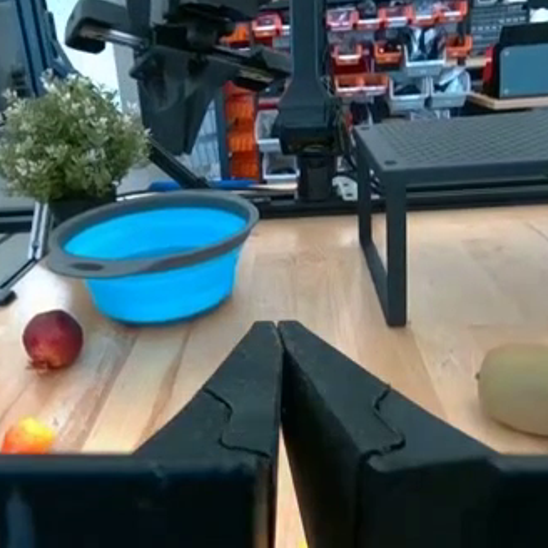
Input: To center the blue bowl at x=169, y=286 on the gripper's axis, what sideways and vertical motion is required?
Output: Left: 5.5 cm, down: 13.3 cm.
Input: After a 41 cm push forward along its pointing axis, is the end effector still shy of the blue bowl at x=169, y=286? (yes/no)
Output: No.
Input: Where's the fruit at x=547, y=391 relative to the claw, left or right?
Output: Right.
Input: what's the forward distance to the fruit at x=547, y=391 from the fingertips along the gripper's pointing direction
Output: ~16.5 cm.
